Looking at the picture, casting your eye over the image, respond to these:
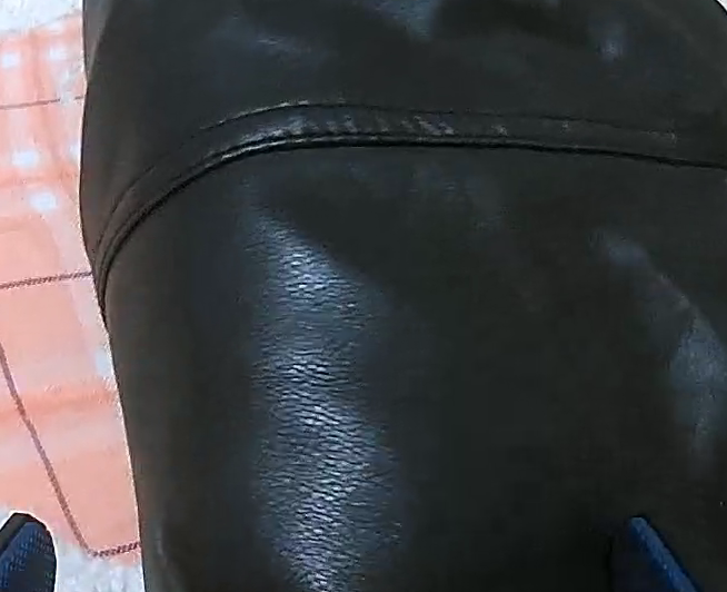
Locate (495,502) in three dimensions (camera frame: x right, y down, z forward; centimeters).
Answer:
(1.9, 3.0, 9.5)

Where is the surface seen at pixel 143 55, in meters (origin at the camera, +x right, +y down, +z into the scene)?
(-0.043, -0.049, 0.126)

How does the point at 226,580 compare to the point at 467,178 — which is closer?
the point at 226,580

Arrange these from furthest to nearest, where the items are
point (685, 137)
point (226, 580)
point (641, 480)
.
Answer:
point (685, 137)
point (641, 480)
point (226, 580)

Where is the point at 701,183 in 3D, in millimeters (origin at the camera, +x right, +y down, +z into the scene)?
(78, -27, 144)

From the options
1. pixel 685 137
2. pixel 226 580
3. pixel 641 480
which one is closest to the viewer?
pixel 226 580

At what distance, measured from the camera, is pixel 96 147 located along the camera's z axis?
12.9cm

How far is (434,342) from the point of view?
0.102 meters

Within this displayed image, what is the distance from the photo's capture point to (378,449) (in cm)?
9.3

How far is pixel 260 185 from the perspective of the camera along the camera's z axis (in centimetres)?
10.7

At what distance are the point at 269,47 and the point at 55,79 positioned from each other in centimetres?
13.7

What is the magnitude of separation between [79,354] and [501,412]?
0.381ft

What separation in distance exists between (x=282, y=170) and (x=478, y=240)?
0.034 metres

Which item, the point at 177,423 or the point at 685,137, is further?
the point at 685,137

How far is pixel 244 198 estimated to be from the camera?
0.106 m

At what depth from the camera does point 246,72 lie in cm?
11.8

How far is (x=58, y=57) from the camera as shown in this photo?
0.738 ft

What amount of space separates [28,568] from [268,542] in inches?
1.82

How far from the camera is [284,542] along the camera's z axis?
85mm

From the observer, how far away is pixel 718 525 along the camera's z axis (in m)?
0.108

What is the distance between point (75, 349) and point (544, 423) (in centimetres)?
12.2
